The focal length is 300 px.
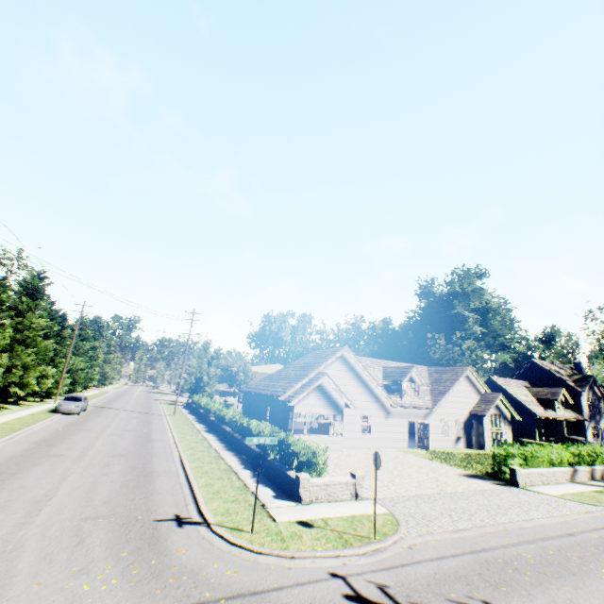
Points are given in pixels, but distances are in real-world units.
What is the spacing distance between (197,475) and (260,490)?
310 centimetres

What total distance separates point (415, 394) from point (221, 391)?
54.9 m

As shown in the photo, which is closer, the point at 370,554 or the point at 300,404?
the point at 370,554

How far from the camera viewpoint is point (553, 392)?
37.7 meters

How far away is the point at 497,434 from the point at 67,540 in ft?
119

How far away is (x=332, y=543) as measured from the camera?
8.30 metres

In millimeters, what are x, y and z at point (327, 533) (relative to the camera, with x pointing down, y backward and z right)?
(6773, -8828, 759)

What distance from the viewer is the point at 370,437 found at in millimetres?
24484

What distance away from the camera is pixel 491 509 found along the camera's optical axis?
40.2 ft

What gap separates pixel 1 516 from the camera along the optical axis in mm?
8320

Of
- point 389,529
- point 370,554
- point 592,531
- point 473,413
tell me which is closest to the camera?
point 370,554

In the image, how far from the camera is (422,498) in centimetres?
1295

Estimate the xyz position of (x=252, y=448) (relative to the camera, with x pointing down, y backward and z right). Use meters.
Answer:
(8.00, -16.47, -2.70)

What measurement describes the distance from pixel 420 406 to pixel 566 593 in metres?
20.7

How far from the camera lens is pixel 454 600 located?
6508mm

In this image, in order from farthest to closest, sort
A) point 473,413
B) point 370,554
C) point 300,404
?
point 473,413, point 300,404, point 370,554

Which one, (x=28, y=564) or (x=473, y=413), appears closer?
(x=28, y=564)

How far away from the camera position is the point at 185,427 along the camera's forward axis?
997 inches

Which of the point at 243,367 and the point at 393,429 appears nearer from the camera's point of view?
the point at 393,429

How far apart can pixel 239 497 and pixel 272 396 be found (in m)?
11.5

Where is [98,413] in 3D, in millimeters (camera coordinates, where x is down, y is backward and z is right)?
(11023, -29766, -20045)

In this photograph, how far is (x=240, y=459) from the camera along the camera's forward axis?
54.5ft

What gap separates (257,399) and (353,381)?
28.4 ft
